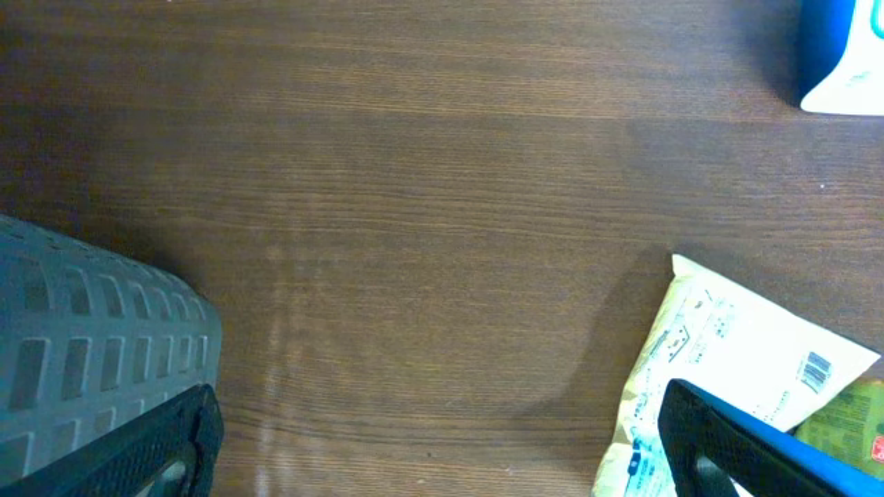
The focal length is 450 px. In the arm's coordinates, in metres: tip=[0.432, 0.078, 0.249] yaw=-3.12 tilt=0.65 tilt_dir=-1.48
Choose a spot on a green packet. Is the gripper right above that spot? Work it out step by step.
Green packet: pixel (843, 430)
Going straight down, the gripper lands at: (458, 356)
Error right in the image ≈ 0.249 m
Error up in the image ≈ -0.042 m
Image right, in the arm's axes = (cos(yaw), sin(yaw)) = (cos(-3.12), sin(-3.12)) = (-1.000, -0.022)
Image up, in the arm's axes = (-sin(yaw), cos(yaw)) = (0.022, -1.000)
Move = error right · image right + error up · image up = 0.249 · (-1.000, -0.022) + (-0.042) · (0.022, -1.000) = (-0.250, 0.037) m
Goal = tip + move = (0.432, 0.078) + (-0.250, 0.037) = (0.182, 0.115) m
Distance to move = √((-0.250)² + 0.037²) = 0.253 m
Lined up (within 0.02 m)? 0.253 ≥ 0.02, so no
